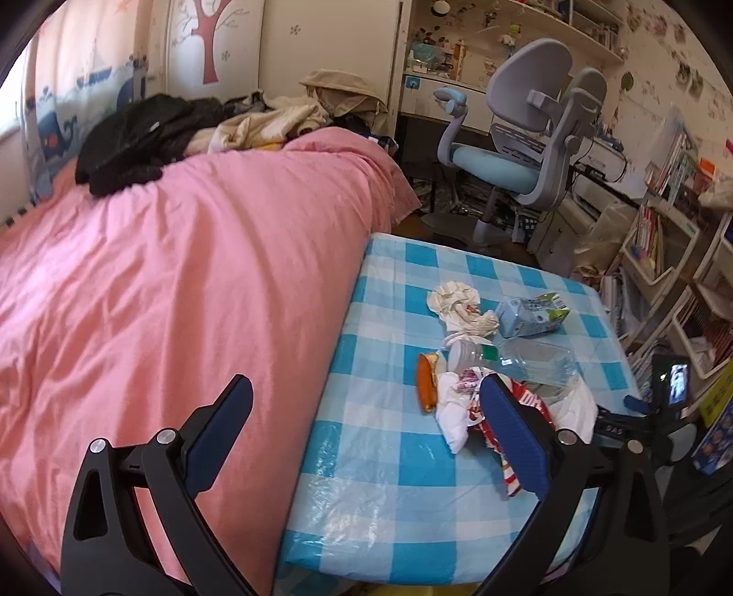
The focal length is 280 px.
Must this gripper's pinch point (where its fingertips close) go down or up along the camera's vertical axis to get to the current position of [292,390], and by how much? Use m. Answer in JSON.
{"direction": "down", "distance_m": 0.048}

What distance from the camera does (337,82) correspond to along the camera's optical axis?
82.9cm

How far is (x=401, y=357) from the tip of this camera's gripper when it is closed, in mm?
194

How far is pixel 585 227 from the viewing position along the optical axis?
880 millimetres

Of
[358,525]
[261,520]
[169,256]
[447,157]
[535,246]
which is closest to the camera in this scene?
[261,520]

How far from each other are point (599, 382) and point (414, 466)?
0.322 meters

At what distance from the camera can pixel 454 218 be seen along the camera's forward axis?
1204 mm

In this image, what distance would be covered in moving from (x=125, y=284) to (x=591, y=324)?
2.458ft

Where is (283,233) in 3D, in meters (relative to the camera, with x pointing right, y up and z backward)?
(-0.115, 0.092, -0.380)

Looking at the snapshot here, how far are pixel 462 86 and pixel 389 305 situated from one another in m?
1.122

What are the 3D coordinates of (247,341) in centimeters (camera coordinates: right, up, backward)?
(-11.1, -4.0, -24.9)

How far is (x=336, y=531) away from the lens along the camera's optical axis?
0.563 feet

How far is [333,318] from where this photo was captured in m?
0.324

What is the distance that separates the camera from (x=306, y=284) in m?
0.323

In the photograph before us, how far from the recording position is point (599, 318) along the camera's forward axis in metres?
0.406

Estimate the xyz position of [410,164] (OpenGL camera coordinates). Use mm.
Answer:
(284, 829, -1605)

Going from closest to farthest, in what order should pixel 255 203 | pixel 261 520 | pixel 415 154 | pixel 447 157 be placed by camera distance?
1. pixel 261 520
2. pixel 255 203
3. pixel 447 157
4. pixel 415 154

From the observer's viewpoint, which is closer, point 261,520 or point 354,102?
point 261,520

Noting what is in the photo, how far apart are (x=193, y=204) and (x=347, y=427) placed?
446 millimetres

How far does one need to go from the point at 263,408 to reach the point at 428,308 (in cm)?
25.4

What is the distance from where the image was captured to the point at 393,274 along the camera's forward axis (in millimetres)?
425

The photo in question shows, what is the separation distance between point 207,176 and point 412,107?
946 millimetres

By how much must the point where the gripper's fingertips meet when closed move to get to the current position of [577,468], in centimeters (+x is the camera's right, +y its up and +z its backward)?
(5.8, -1.1, 8.1)

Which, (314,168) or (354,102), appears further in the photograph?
(354,102)

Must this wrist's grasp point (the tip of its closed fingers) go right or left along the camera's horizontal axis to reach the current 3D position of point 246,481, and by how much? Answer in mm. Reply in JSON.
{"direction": "left", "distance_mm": 89}

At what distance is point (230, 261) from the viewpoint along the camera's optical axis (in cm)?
32.3
